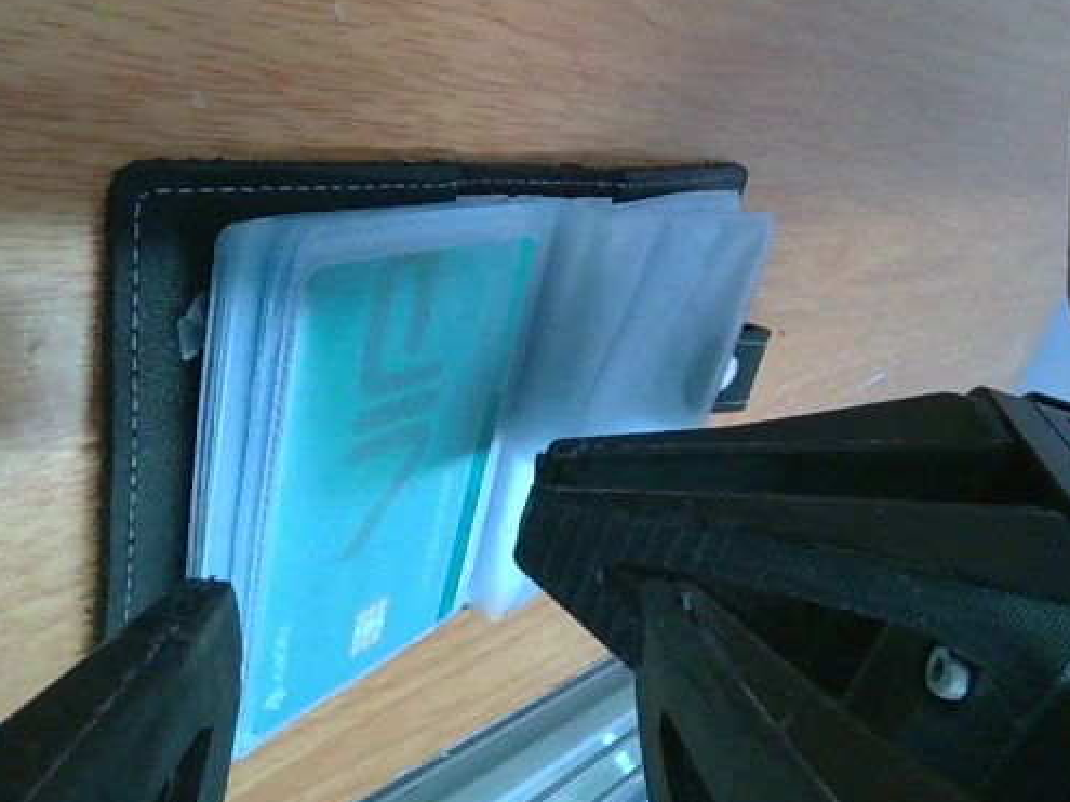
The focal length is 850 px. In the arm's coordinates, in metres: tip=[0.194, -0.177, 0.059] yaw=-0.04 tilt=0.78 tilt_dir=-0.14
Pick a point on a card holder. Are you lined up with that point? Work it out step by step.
Card holder: at (171, 208)
Going straight down, the gripper lands at: (250, 468)
Gap right in the image ≈ 0.000 m
Gap up in the image ≈ 0.037 m
Image right, in the arm's axes = (cos(yaw), sin(yaw)) = (cos(-0.04), sin(-0.04)) = (0.999, -0.040)
Image up, in the arm's axes = (-sin(yaw), cos(yaw)) = (0.040, 0.999)
Move = gap right × image right + gap up × image up = 0.000 × (0.999, -0.040) + 0.037 × (0.040, 0.999) = (0.001, 0.037) m
Goal = tip + move = (0.194, -0.177) + (0.001, 0.037) = (0.195, -0.140) m
Distance to move = √(0.001² + 0.037²) = 0.037 m
Lined up (within 0.02 m)? 0.037 ≥ 0.02, so no
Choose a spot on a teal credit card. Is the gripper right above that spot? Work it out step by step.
Teal credit card: at (398, 359)
Going straight down, the gripper lands at: (250, 468)
Gap right in the image ≈ 0.029 m
Gap up in the image ≈ 0.006 m
Image right, in the arm's axes = (cos(yaw), sin(yaw)) = (cos(-0.04), sin(-0.04)) = (0.999, -0.040)
Image up, in the arm's axes = (-sin(yaw), cos(yaw)) = (0.040, 0.999)
Move = gap right × image right + gap up × image up = 0.029 × (0.999, -0.040) + 0.006 × (0.040, 0.999) = (0.029, 0.005) m
Goal = tip + move = (0.194, -0.177) + (0.029, 0.005) = (0.223, -0.172) m
Distance to move = √(0.029² + 0.005²) = 0.029 m
Lined up (within 0.02 m)? 0.029 ≥ 0.02, so no
